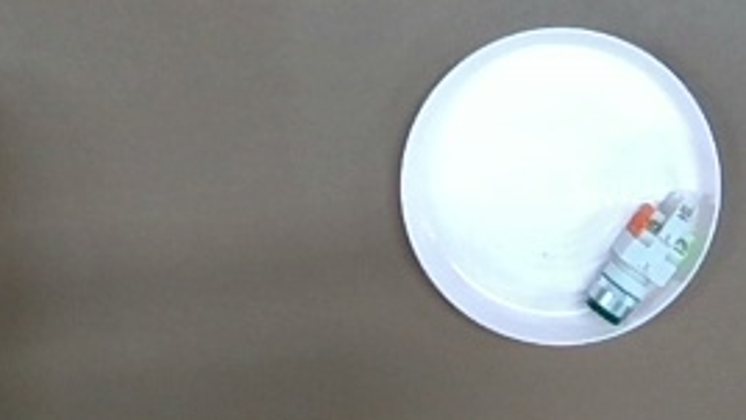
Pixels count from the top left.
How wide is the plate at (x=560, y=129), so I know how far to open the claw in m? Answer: 0.18 m
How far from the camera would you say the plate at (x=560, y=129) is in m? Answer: 0.64 m
